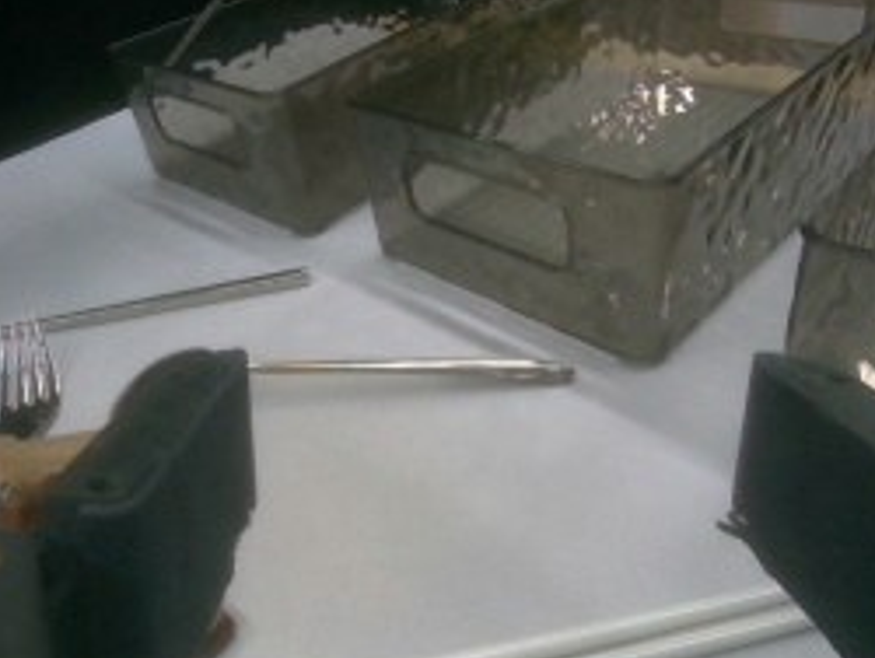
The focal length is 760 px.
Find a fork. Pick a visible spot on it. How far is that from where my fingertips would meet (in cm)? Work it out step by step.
Where the fingertips would meet: at (486, 391), depth ≈ 11.2 cm
Fork: at (26, 365), depth ≈ 32.7 cm
Ahead = object depth - fingertip depth = 32.7 - 11.2 = 21.5 cm
Right of the fingertips ≈ -18.1 cm
Down from the fingertips ≈ 0.2 cm
Straight-line distance = √(ahead² + right² + down²) = √(21.5² + (-18.1)² + 0.2²) = 28.1 cm
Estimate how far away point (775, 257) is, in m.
0.322
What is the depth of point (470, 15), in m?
0.413
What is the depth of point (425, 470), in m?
0.258
